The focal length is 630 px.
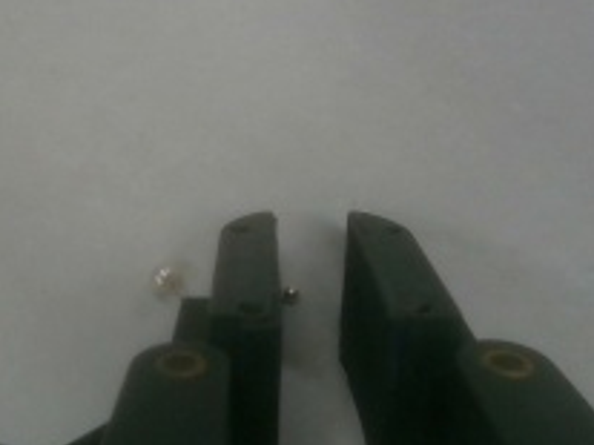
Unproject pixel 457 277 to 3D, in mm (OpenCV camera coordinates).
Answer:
(30, 10, 120)

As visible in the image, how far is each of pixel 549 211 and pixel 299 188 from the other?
0.156 ft

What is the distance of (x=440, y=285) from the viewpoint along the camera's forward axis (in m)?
0.08

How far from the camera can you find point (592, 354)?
120 millimetres

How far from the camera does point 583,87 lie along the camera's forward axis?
12.4 centimetres

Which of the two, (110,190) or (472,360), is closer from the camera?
(472,360)

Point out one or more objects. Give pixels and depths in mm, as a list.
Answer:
- tiny pale bead [167,279]: 117 mm

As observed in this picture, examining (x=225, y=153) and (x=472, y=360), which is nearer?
(x=472, y=360)

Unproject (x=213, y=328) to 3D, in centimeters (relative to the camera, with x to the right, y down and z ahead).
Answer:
(-0.9, 1.2, 7.0)

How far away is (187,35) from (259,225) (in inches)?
1.88

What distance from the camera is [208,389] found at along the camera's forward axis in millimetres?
62

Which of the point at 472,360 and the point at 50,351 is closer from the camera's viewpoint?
the point at 472,360

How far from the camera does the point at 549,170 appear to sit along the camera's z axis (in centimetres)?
12.2

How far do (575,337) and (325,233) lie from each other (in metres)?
0.05

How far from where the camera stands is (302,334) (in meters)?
0.12

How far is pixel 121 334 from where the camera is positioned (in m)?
0.12

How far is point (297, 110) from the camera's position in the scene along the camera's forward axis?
12.1cm

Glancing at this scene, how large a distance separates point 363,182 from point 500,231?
0.03 metres
